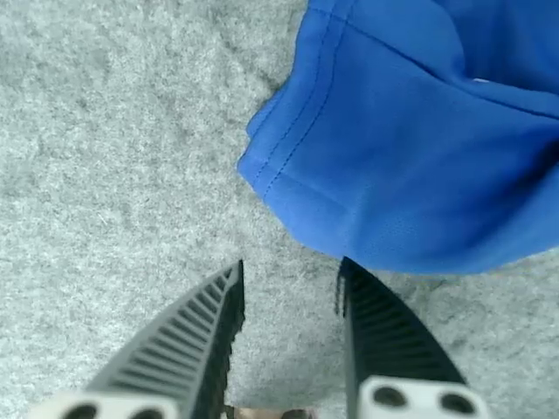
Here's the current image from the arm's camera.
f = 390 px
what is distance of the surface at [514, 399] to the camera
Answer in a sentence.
I'd say 0.256 m.
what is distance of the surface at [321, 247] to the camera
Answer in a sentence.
I'd say 0.194 m.
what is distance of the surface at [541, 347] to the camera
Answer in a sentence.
I'd say 0.235 m.
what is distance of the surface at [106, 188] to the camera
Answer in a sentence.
I'd say 0.179 m.
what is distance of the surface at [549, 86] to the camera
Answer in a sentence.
I'd say 0.163 m.
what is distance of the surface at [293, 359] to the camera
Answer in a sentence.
I'd say 0.227 m.
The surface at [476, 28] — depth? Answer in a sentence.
The surface at [476, 28] sits about 0.156 m away.
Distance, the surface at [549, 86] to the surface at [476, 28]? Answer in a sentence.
My estimate is 0.040 m.
